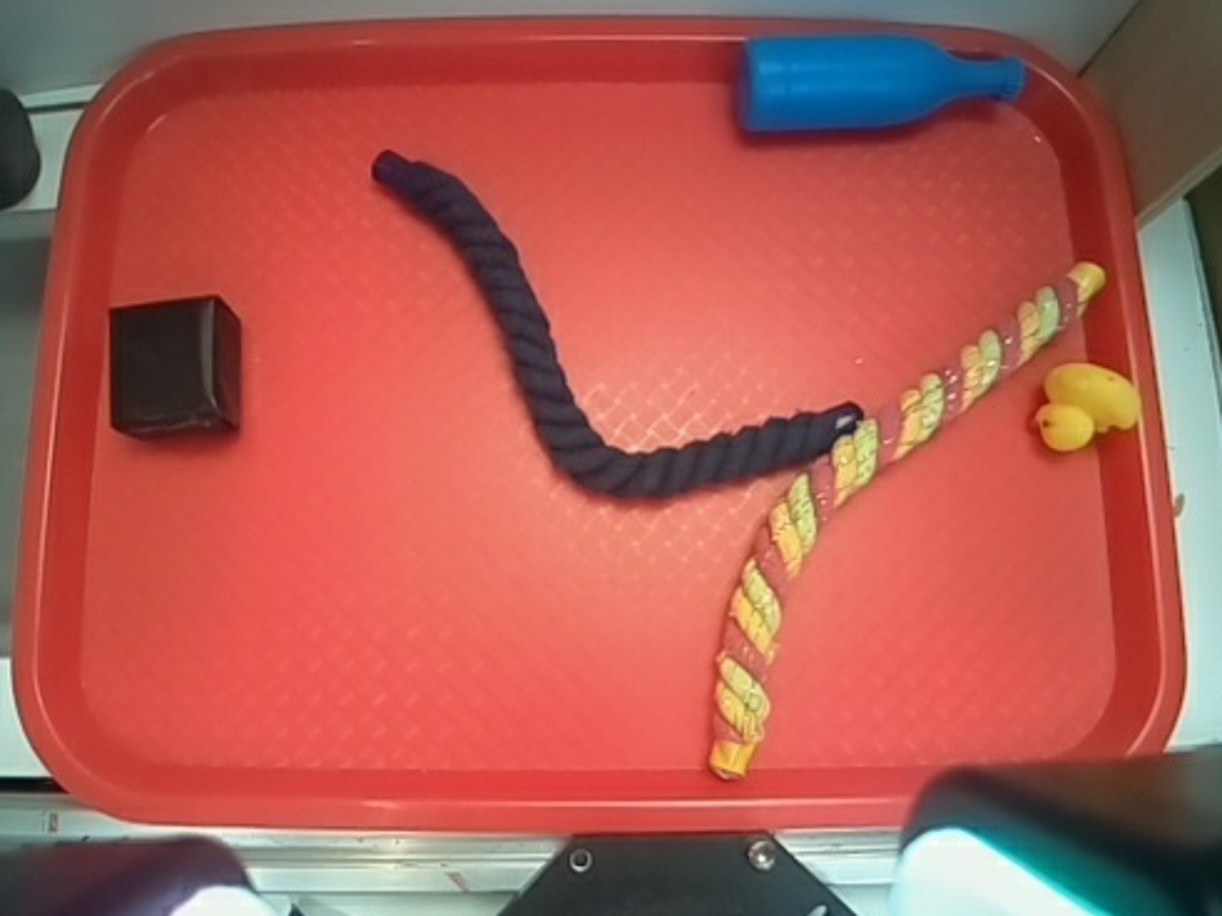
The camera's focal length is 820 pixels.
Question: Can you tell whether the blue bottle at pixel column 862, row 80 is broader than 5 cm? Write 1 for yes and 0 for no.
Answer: 0

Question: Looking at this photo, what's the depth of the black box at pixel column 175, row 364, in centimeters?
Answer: ~27.6 cm.

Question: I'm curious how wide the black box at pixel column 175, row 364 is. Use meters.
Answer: ~0.043 m.

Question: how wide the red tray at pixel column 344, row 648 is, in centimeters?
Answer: ~40.4 cm.

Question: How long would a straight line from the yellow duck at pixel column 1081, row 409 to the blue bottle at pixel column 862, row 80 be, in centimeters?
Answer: ~14.3 cm.

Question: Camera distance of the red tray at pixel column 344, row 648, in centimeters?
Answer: ~28.9 cm.

